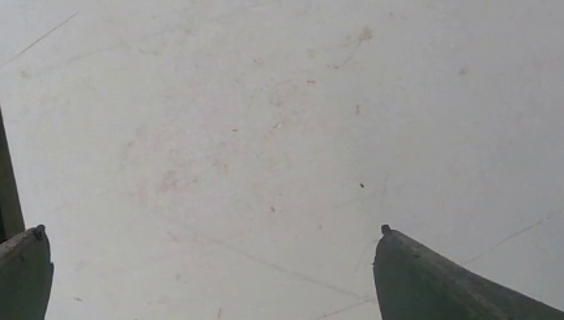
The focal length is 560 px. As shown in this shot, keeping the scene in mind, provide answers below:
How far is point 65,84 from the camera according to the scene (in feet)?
1.30

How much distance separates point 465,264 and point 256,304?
135 millimetres

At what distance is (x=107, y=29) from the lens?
407mm

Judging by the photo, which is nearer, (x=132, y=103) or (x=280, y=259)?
(x=280, y=259)

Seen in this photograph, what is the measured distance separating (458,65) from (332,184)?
12.1 centimetres

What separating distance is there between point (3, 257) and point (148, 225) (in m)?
0.27

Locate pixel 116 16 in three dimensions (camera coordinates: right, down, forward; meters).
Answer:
(-0.123, -0.107, 0.410)

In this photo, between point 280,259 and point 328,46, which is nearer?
point 280,259

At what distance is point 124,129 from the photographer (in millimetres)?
389

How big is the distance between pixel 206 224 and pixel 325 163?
0.09 meters

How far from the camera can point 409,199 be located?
38.0cm

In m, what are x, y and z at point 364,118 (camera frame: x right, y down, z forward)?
(0.055, -0.028, 0.393)

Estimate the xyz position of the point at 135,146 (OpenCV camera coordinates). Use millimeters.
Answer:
(-103, -9, 386)

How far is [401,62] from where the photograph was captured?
1.323ft

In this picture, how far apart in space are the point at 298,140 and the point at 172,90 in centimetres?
9.5

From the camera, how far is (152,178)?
380 millimetres

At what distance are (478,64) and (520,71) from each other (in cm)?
2.8

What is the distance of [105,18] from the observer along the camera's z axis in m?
0.41

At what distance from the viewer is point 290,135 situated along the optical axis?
0.39m

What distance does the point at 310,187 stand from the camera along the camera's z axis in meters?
0.38
